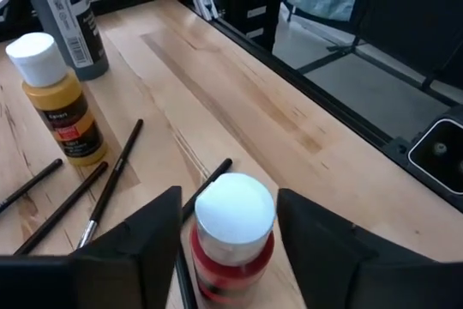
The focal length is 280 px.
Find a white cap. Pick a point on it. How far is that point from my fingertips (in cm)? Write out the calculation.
Where the fingertips would meet: at (232, 205), depth: about 11.0 cm
White cap: at (34, 54), depth: about 16.4 cm
Ahead = object depth - fingertip depth = 16.4 - 11.0 = 5.4 cm
Right of the fingertips: about -11.3 cm
Down from the fingertips: about -8.0 cm
Distance = sqrt(ahead^2 + right^2 + down^2) = sqrt(5.4^2 + (-11.3)^2 + (-8.0)^2) = 14.9 cm
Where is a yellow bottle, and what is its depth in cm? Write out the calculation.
Pixel: (51, 86)
Opposite edges: (22, 37), (97, 160)
Size in the image = sqrt((97 - 22)^2 + (160 - 37)^2) = 144 px
Physical size: about 10.1 cm
Distance from the camera = focal length * physical size / size in the image = 280 * 10.1 / 144 = 19.6 cm
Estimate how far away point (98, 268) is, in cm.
4.2
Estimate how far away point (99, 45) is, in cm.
30.3
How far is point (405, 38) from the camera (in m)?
1.36
